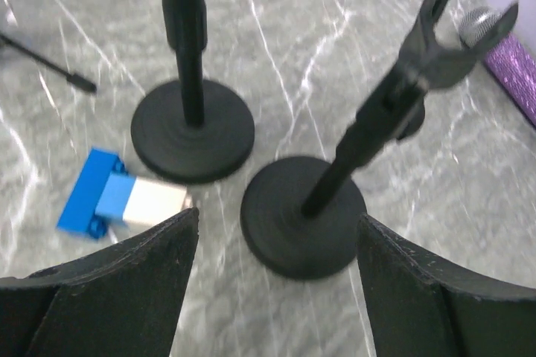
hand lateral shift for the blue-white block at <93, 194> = left by 14 centimetres
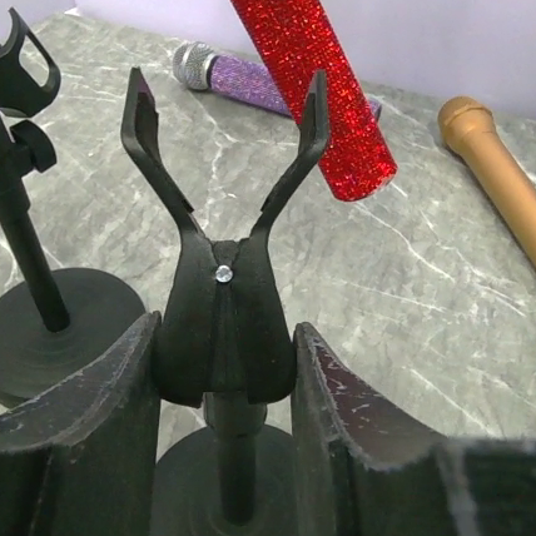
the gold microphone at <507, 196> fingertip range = 38 centimetres
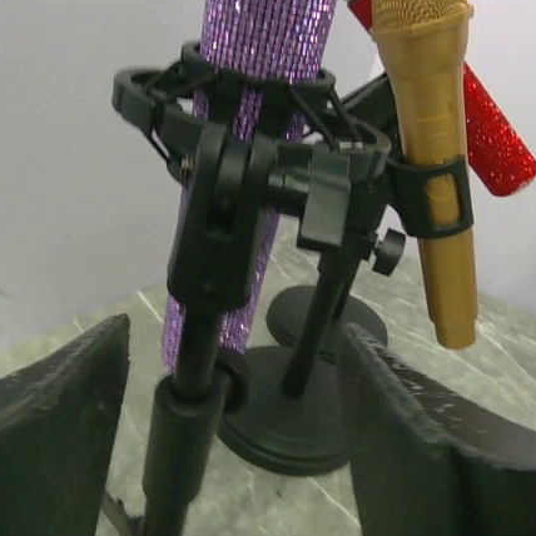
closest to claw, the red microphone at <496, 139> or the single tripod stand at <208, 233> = the single tripod stand
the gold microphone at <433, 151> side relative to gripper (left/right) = right
